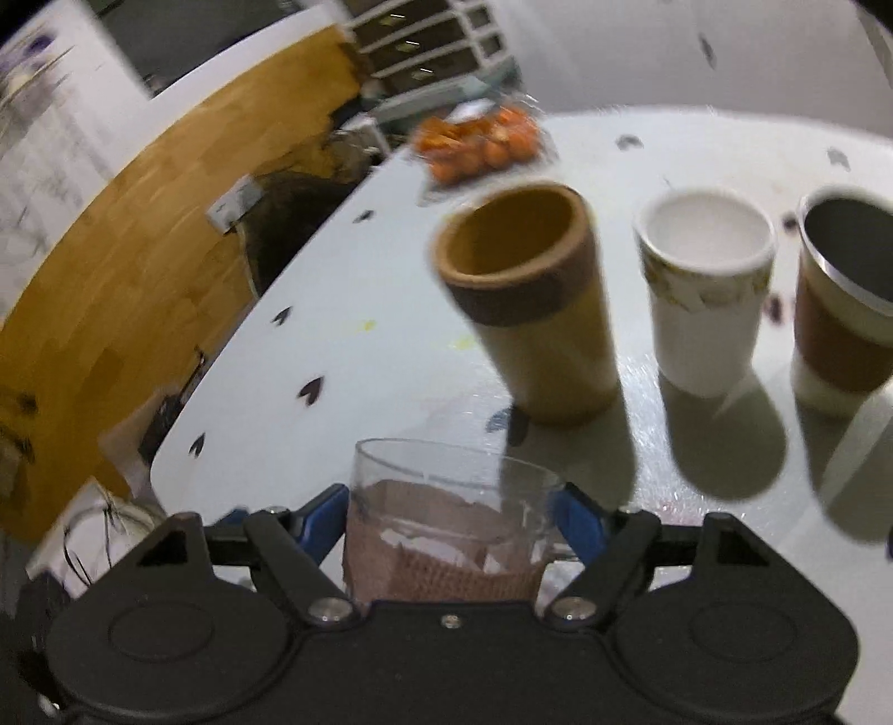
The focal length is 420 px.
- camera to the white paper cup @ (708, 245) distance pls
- I'd estimate 14 cm.
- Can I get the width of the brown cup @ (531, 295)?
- About 6 cm, judging by the image.
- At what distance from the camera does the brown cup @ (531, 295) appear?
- It's roughly 15 cm from the lens.
